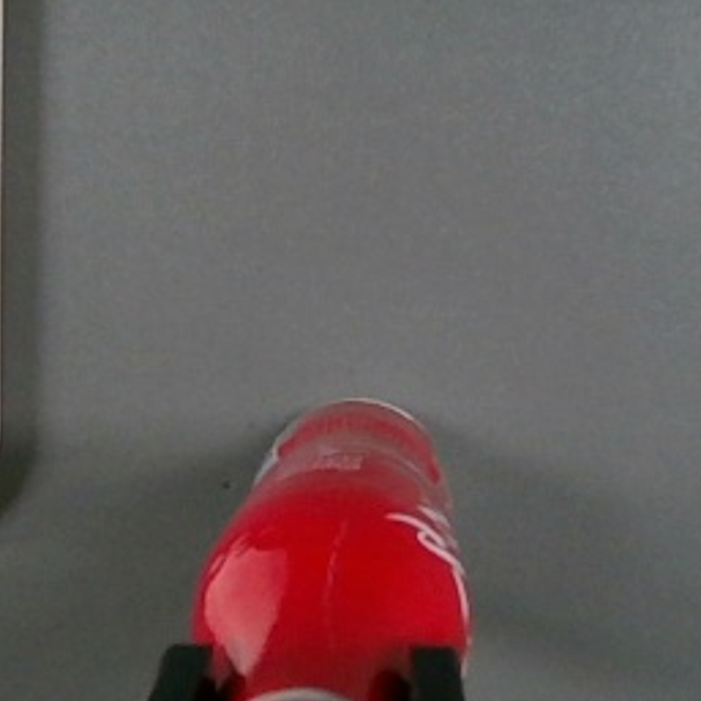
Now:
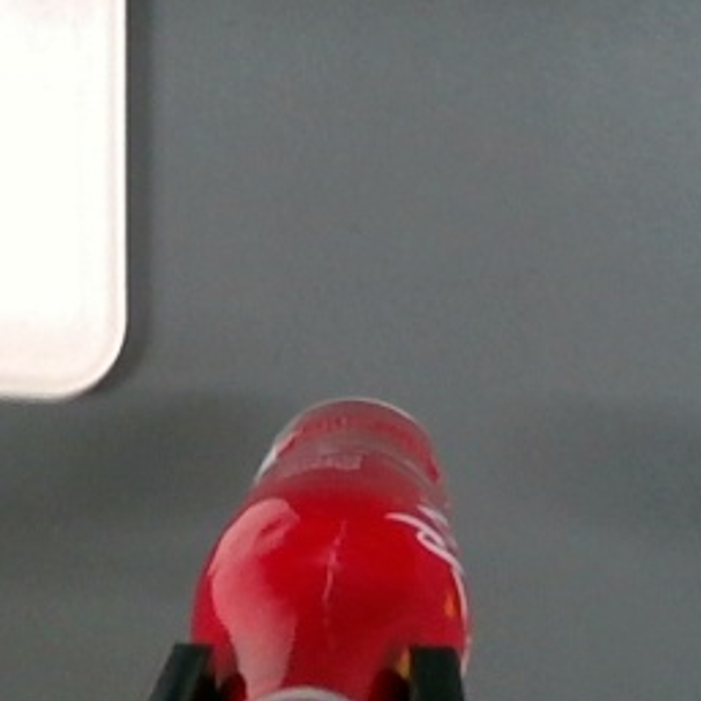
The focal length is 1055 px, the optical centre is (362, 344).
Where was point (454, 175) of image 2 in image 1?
[490, 207]
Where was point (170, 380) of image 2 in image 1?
[67, 515]
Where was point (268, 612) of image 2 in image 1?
moved
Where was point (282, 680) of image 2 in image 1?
moved
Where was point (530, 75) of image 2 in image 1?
[602, 56]
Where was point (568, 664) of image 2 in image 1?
out of view
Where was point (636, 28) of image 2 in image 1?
out of view
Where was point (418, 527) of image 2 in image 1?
moved
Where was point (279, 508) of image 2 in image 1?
moved
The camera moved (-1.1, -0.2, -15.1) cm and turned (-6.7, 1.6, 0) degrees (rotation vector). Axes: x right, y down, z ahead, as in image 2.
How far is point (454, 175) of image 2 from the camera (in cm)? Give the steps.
Same point in image 1: (490, 207)
Lens distortion: small
Corrected for the turn = (490, 207) rotated by (6.7, -1.6, 0) degrees = (463, 80)
Disparity in y = 80 − 175 = -95 px
Pixels from centre = 80 − 344 = -264 px
Depth = (focal length × move down − pixels from centre × move ahead) ÷ disparity = (1055 × (-0.2) − (-264) × (-15.1)) ÷ (-95) = (-211 − 3986.4) ÷ (-95) = -4197.4 ÷ (-95) = 44.2 cm
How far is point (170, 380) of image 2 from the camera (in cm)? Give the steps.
Same point in image 1: (67, 515)
Lens distortion: small
Corrected for the turn = (67, 515) rotated by (6.7, -1.6, 0) degrees = (39, 391)
Disparity in x = 39 − 170 = -131 px
Pixels from centre = 39 − 362 = -323 px
Depth = (focal length × move right − pixels from centre × move ahead) ÷ disparity = (1055 × (-1.1) − (-323) × (-15.1)) ÷ (-131) = (-1160.5 − 4877.3) ÷ (-131) = -6037.8 ÷ (-131) = 46.1 cm
